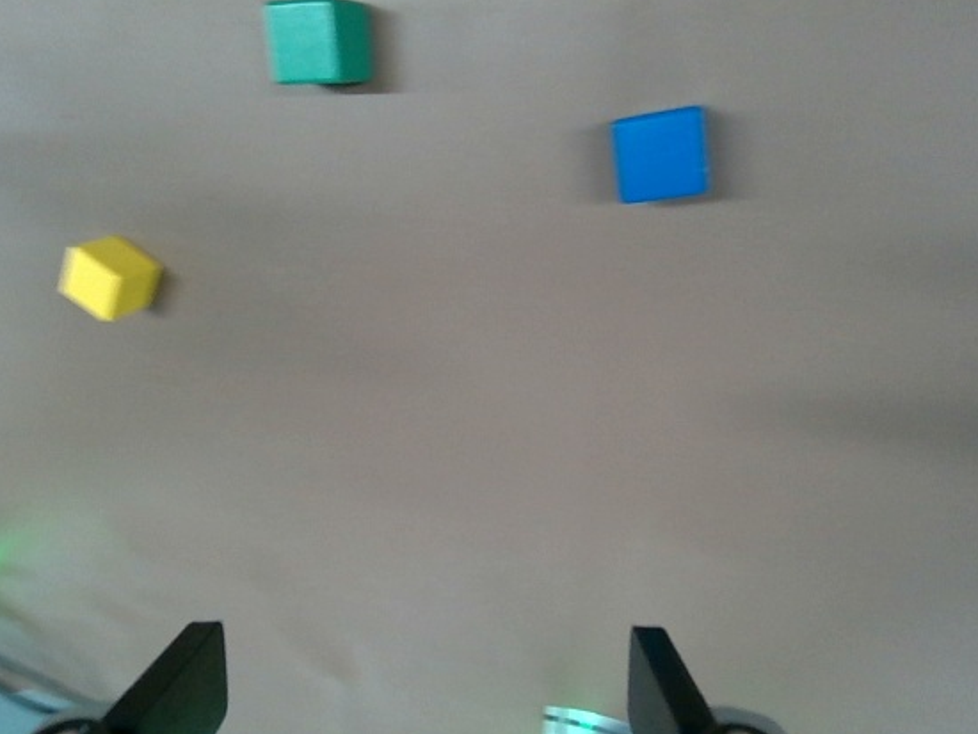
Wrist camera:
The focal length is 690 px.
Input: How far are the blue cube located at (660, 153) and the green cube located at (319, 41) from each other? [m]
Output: Straight line: 0.228 m.
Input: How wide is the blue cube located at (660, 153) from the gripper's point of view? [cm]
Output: About 5.6 cm across.
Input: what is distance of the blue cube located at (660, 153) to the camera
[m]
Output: Looks like 0.407 m.
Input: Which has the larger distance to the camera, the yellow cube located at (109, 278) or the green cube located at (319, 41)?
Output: the yellow cube
